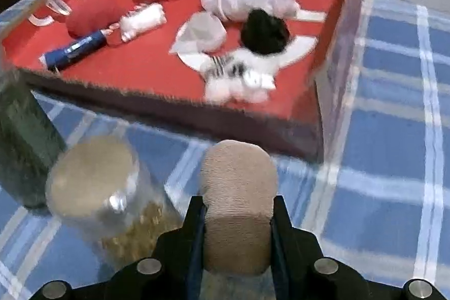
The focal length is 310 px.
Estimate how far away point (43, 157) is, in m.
0.165
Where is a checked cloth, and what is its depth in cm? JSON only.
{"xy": [444, 181], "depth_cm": 15.5}
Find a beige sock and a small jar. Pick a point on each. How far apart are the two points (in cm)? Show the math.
Beige sock: at (238, 174), depth: about 11.0 cm
Small jar: at (100, 191), depth: about 9.7 cm
Offset across the image: about 4.7 cm
Depth offset = 11.0 - 9.7 = 1.3 cm
Total distance = sqrt(offset across the image^2 + depth offset^2) = sqrt(4.7^2 + 1.3^2) = 4.9 cm
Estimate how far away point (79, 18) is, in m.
0.327
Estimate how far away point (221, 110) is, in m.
0.168
